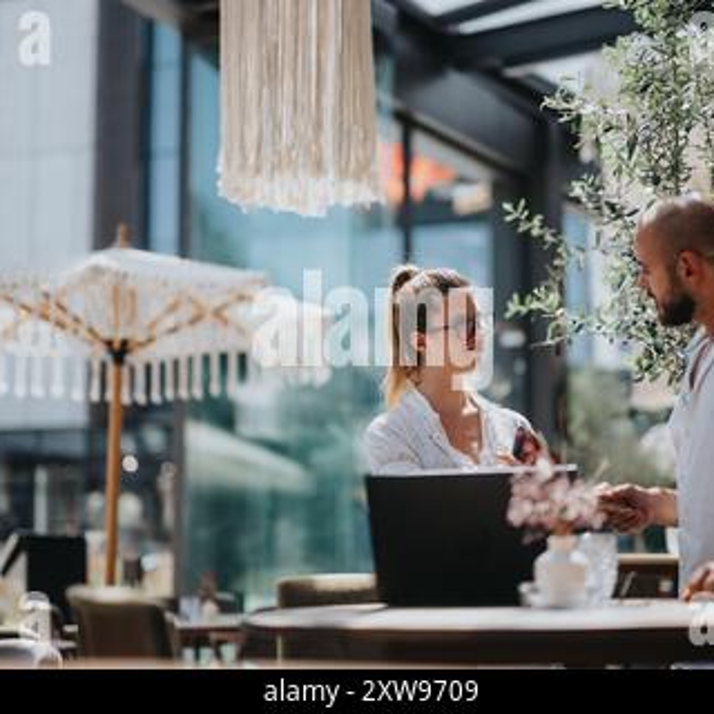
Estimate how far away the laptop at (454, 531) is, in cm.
221.5
